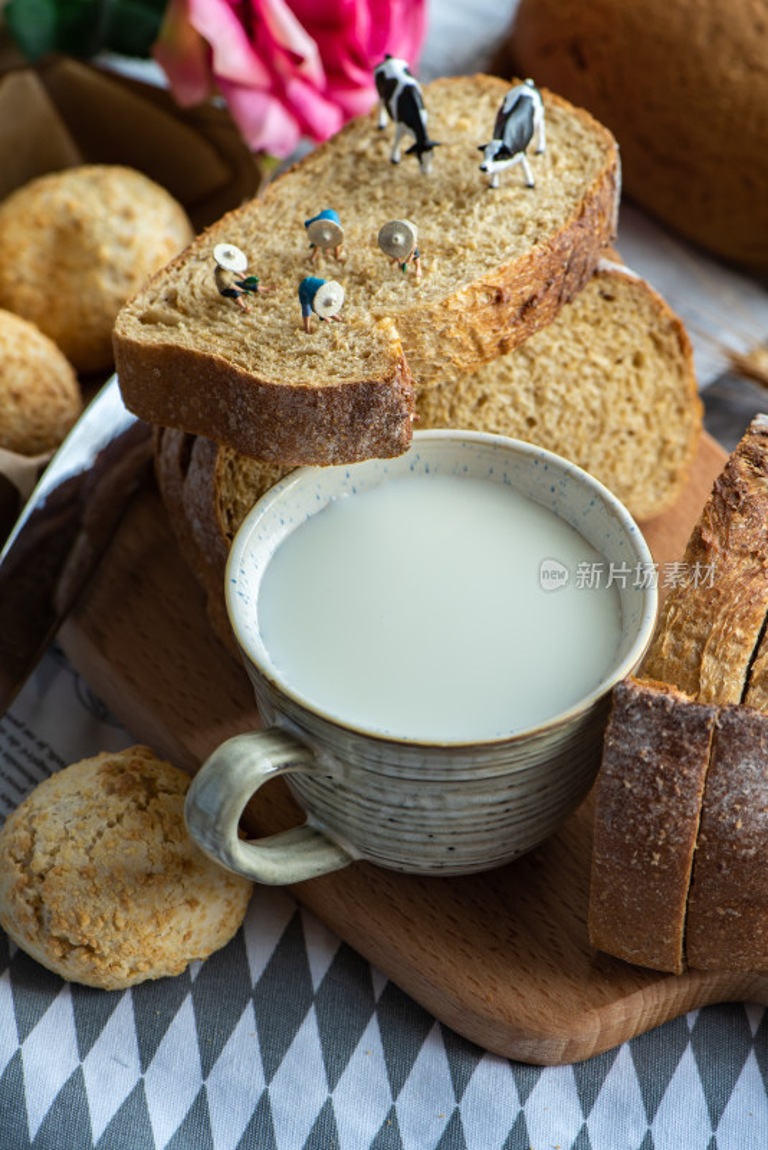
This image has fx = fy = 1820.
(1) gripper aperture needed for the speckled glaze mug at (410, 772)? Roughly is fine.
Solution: 9 cm.
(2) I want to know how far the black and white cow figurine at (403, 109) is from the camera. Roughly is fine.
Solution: 47 cm.
